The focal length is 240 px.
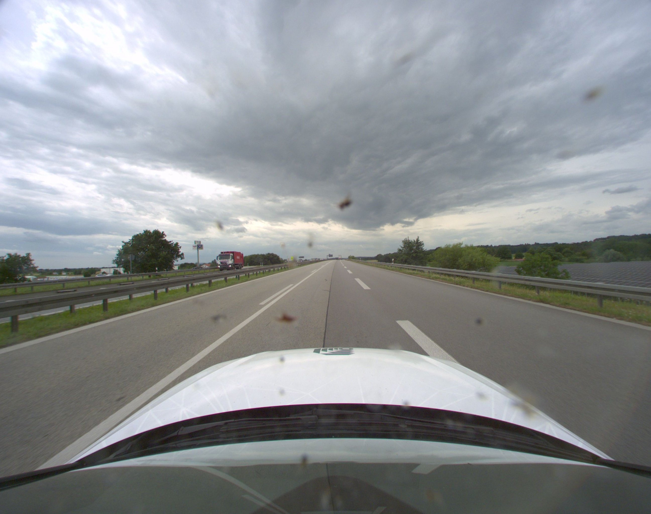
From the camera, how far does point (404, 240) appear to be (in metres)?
43.7

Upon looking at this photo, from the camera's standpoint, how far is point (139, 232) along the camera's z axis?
174 ft

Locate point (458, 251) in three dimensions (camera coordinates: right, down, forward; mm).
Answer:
(12790, -371, 24277)

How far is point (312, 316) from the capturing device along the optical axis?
20.0 ft

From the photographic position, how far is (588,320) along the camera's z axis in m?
5.39

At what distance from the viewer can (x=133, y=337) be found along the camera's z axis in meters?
4.61

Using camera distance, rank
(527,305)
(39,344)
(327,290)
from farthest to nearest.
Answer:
(327,290)
(527,305)
(39,344)

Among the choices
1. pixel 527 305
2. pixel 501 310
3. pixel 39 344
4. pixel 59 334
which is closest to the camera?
pixel 39 344

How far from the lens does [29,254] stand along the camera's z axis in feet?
185

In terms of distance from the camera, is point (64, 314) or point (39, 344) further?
point (64, 314)

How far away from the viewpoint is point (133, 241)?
51.0m

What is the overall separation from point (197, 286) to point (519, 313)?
43.7 feet

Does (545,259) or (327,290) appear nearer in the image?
(327,290)

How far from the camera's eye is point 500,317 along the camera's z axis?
19.3 ft

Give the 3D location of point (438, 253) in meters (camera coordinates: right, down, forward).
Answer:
(11.31, -0.24, 25.47)

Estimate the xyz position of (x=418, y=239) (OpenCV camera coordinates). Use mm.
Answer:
(15458, -2806, 42544)

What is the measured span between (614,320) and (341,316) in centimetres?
605

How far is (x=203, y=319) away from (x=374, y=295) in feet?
19.4

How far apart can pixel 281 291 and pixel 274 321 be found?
17.3 feet

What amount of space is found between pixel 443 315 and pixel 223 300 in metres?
7.08

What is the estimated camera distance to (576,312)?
20.5 feet

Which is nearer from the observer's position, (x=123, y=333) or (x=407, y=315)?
(x=123, y=333)

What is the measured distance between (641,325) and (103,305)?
14.5 m
